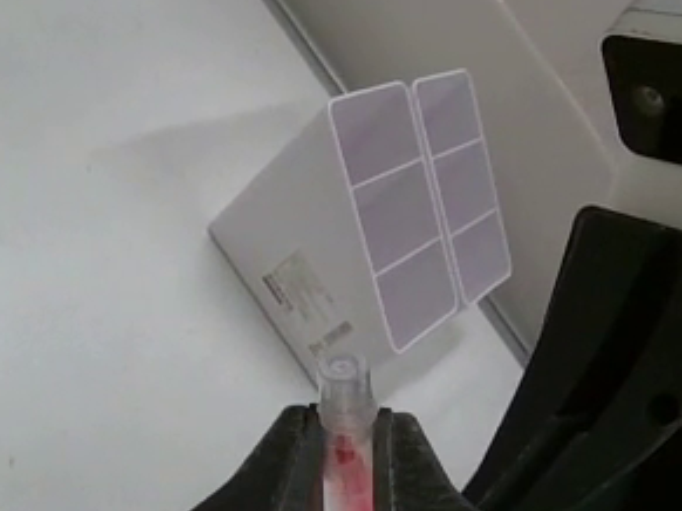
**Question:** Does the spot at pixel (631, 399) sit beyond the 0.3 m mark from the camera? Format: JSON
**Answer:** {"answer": false}

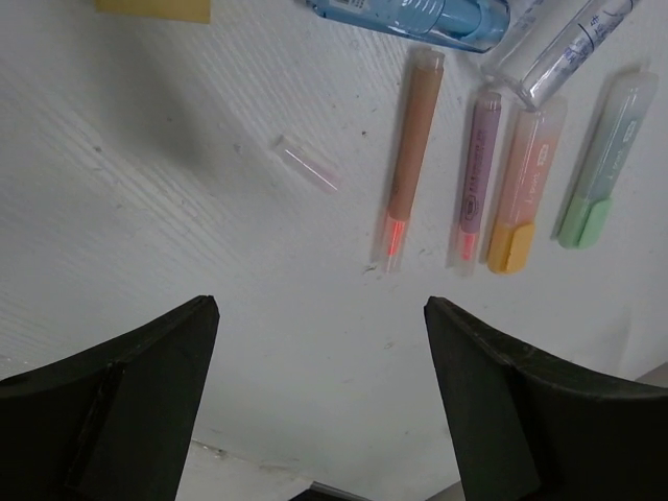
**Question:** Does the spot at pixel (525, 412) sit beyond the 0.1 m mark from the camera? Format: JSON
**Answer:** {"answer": false}

